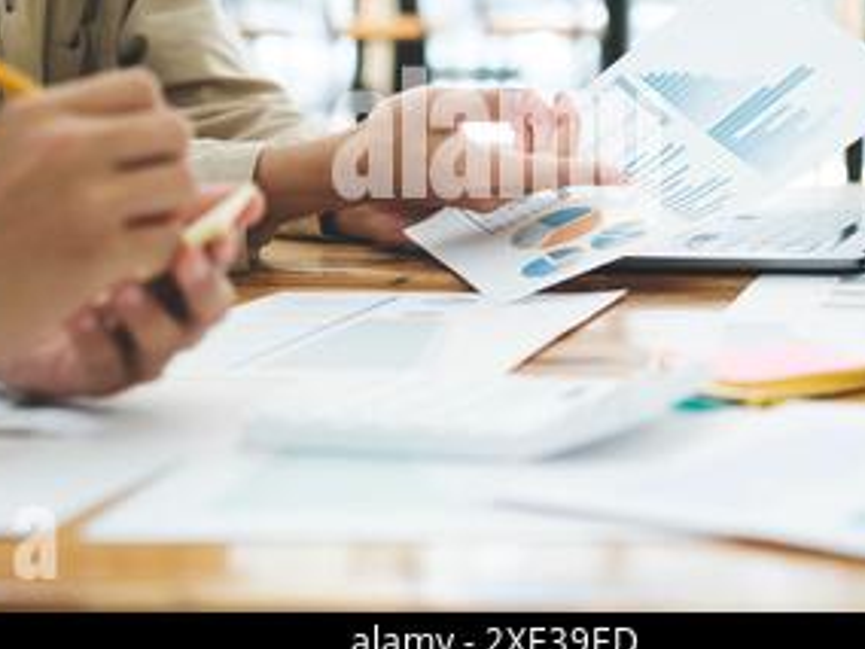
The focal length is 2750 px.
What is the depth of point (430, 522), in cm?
100.5
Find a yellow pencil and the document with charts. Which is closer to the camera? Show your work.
Yellow pencil: pixel (28, 86), depth ≈ 107.8 cm
Document with charts: pixel (686, 138), depth ≈ 153.0 cm
Depths: 107.8 < 153.0
Closer: yellow pencil
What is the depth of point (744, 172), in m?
1.485
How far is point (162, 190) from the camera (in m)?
1.068
